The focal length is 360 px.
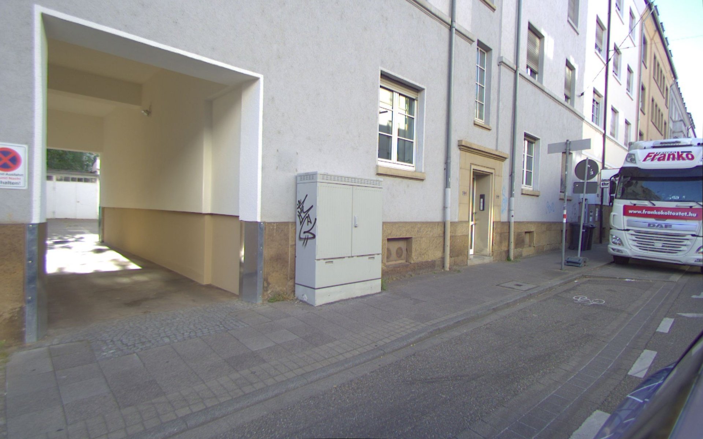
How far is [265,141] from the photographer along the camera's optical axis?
514 cm

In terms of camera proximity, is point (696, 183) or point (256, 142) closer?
point (256, 142)

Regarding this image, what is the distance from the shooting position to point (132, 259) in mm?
8588

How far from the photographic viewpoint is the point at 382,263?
6.90 metres

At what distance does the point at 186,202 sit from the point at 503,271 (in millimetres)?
6941

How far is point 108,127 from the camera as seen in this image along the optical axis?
38.5ft

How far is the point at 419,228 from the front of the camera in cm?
762

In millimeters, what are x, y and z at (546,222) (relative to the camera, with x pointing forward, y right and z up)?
(12783, 7015, -236)

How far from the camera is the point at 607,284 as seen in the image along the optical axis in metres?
7.69

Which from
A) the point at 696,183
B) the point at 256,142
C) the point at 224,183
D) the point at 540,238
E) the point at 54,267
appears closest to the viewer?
the point at 256,142

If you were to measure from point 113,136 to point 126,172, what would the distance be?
2.04 m

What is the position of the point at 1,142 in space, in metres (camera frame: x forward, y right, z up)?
(3.31, -3.15, 0.64)

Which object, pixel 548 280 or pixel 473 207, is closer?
pixel 548 280

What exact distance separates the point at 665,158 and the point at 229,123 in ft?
38.1

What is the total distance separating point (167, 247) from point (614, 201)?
12.6 metres

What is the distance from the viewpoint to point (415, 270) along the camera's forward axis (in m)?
7.57

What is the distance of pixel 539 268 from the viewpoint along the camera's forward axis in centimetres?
899

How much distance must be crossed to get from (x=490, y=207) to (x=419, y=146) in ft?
11.5

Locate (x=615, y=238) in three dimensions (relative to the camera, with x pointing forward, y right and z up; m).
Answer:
(10.95, 8.10, -0.67)

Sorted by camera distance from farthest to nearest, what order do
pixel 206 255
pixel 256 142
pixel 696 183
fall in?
pixel 696 183, pixel 206 255, pixel 256 142

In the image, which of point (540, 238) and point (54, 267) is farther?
point (540, 238)

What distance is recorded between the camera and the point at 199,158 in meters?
6.31

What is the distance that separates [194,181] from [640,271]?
36.8 feet
